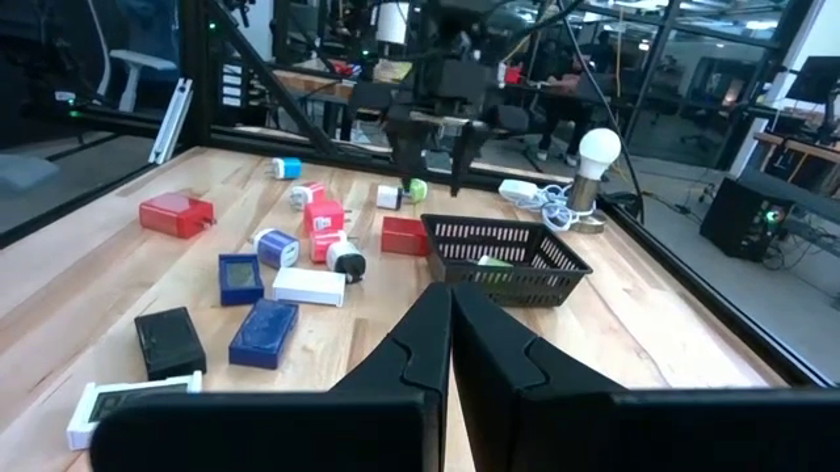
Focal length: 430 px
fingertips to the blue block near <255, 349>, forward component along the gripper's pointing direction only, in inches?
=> Along where the gripper points, the separation between its tips and the blue block near <255, 349> is 6.2 in.
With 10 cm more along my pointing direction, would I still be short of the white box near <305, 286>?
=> Yes
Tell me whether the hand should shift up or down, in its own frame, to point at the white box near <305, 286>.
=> For pointing at the white box near <305, 286>, the required vertical shift in the gripper frame is down.
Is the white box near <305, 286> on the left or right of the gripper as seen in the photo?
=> To bring the tool in line with the white box near <305, 286>, nudge it left.
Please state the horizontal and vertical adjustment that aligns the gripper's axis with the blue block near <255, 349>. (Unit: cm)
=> To center the blue block near <255, 349> on the tool axis, the gripper moves 12.6 cm to the left and 12.3 cm down.
